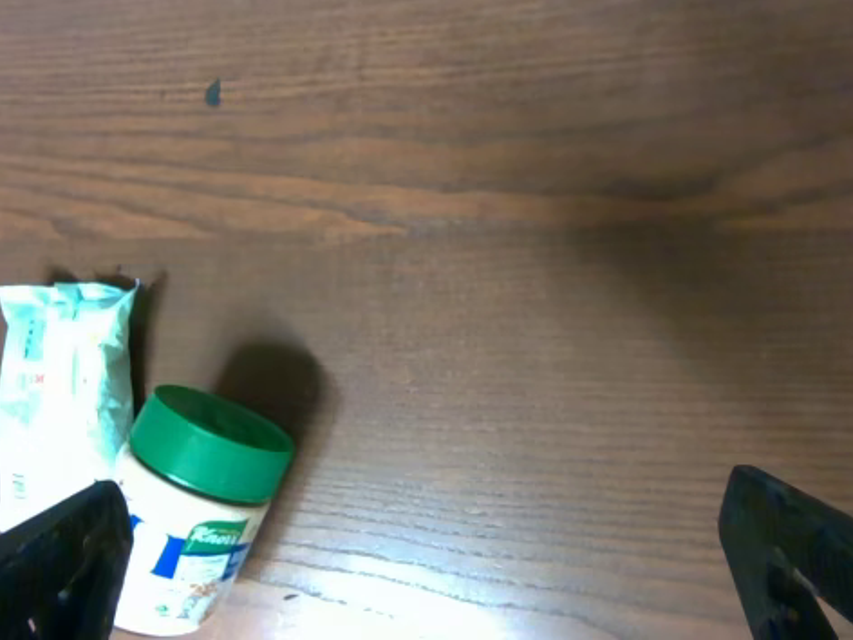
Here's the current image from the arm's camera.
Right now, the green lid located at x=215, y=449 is 0.153 m from the gripper tips.
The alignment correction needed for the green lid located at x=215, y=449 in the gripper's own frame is 0.077 m to the left and 0.071 m down.
